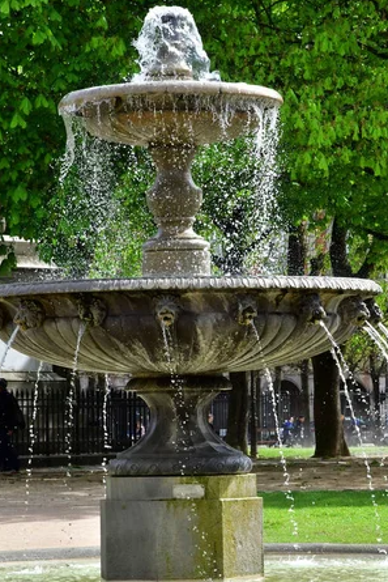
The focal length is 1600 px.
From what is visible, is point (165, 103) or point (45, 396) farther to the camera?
point (45, 396)

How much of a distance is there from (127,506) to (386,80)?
1380 centimetres

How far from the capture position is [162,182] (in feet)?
32.3

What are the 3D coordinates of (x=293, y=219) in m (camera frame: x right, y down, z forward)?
(1.67, -1.21, 26.80)

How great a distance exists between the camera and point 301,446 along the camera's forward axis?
50.6 m

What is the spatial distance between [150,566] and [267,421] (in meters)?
50.3

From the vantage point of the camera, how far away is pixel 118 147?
24663 mm

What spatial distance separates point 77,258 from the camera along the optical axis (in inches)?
1033

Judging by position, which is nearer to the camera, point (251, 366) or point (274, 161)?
point (251, 366)

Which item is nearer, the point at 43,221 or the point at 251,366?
the point at 251,366

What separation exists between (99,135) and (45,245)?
47.1 ft

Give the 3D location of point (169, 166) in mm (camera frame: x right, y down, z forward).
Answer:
(-153, -766, 9869)

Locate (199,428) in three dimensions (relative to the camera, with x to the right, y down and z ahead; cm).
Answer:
(3, 79, 923)

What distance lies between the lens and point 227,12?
23766 millimetres

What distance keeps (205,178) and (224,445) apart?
17.2 m

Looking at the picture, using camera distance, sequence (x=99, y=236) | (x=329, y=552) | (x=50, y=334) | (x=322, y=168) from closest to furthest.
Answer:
(x=50, y=334), (x=329, y=552), (x=322, y=168), (x=99, y=236)

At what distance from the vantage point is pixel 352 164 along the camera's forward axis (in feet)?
80.3

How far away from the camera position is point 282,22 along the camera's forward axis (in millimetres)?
24551

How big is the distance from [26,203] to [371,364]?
3194cm

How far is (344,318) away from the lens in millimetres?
8949

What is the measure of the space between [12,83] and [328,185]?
228 inches

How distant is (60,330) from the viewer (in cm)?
855

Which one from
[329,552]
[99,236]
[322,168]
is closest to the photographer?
[329,552]
